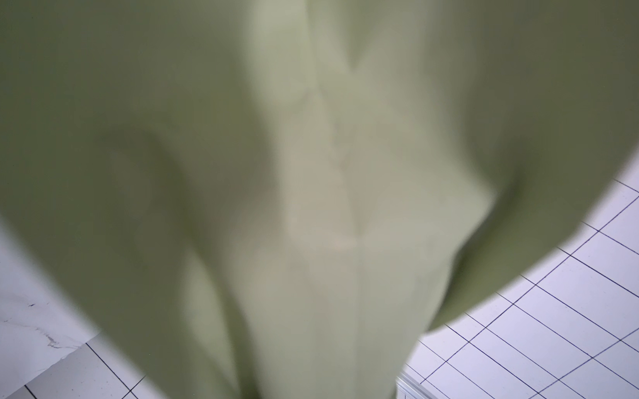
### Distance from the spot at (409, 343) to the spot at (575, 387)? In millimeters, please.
788

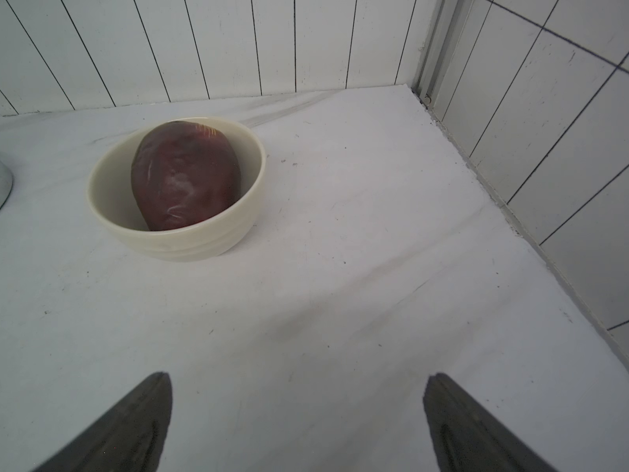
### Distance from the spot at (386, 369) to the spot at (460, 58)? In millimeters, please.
391

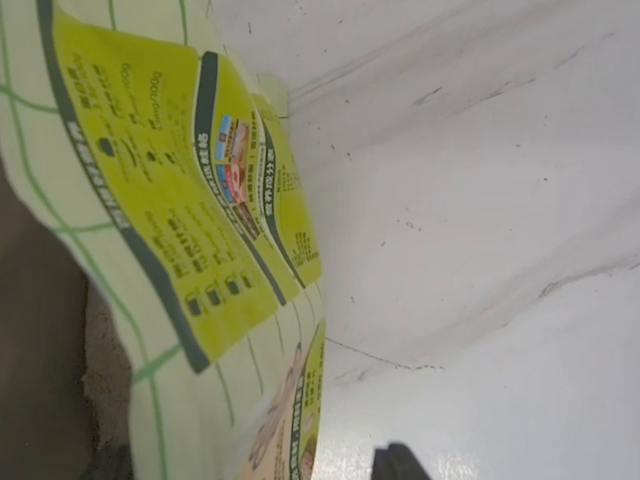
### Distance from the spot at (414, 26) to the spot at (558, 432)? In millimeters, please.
202

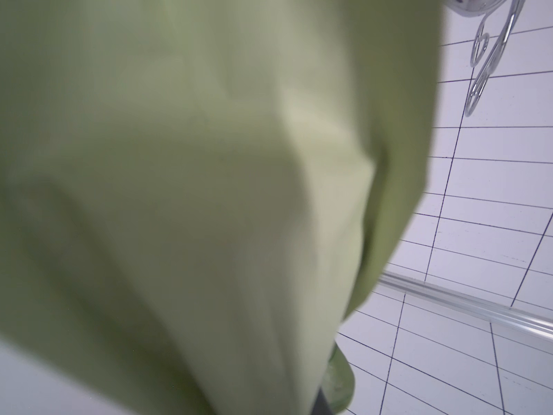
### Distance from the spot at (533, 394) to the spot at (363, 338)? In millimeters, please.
311

